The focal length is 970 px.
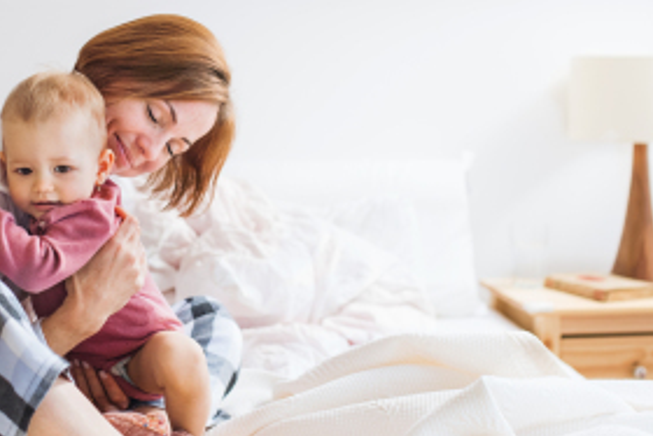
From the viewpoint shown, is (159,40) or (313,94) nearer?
(159,40)

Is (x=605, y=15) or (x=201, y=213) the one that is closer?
(x=201, y=213)

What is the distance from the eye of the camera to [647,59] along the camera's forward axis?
2.56m

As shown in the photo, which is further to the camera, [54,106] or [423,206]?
[423,206]

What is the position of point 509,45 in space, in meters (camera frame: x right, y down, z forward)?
(0.51, -0.49, 2.84)

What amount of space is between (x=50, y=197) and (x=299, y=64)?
156 cm

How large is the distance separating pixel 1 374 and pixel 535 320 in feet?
5.46

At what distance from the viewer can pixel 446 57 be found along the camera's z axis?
2800 millimetres

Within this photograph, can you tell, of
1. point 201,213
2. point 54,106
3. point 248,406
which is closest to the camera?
point 54,106

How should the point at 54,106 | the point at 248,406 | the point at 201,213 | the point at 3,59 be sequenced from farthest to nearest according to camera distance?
the point at 3,59, the point at 201,213, the point at 248,406, the point at 54,106

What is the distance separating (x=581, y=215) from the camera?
9.68ft

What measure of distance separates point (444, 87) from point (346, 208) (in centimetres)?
59

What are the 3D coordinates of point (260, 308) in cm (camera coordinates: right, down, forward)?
(-14, 18, 196)

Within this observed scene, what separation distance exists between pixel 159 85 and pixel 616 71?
156 cm

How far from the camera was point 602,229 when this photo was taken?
117 inches

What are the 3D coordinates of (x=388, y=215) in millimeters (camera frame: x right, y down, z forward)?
(146, -7, 2414)

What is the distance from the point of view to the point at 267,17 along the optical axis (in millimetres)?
2671

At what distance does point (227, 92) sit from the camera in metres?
1.47

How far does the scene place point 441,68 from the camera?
9.19 feet

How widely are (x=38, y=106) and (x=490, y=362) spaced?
2.29 feet

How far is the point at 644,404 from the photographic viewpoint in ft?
4.50

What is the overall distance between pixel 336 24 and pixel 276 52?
0.62 feet

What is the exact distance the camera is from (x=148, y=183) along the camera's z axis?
160cm
